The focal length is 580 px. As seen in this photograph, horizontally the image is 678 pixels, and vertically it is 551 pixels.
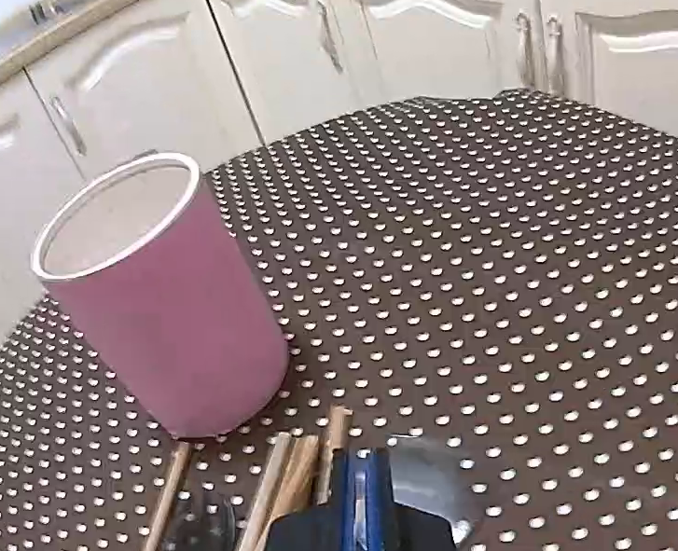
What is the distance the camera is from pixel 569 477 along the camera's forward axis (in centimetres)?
19.1

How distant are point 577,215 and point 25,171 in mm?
1047

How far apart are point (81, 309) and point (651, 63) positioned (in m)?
0.641

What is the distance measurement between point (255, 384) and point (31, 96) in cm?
100.0

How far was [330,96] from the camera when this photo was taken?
1.069 m

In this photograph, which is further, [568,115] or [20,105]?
[20,105]

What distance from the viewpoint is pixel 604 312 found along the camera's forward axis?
0.788 feet

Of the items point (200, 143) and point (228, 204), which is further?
point (200, 143)

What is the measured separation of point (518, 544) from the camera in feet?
0.584

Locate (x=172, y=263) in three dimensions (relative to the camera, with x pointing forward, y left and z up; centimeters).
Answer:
(18.5, 5.5, 0.5)

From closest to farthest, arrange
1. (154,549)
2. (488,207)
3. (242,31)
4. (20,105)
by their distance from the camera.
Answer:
(154,549) → (488,207) → (20,105) → (242,31)

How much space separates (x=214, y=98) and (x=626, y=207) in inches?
44.35

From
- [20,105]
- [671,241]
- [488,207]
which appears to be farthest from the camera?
[20,105]

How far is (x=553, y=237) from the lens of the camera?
284mm

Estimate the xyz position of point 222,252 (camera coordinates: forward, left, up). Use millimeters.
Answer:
(207, 42, 9)

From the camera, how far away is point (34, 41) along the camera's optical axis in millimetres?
933

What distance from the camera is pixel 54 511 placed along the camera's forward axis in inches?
9.48

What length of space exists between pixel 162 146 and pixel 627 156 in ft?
3.526

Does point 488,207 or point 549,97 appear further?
point 549,97

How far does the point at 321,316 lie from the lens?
288 mm

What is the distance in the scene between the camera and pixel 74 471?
10.11 inches

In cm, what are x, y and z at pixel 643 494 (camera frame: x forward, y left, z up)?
(17.6, -11.0, -7.8)

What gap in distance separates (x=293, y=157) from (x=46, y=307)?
210 mm
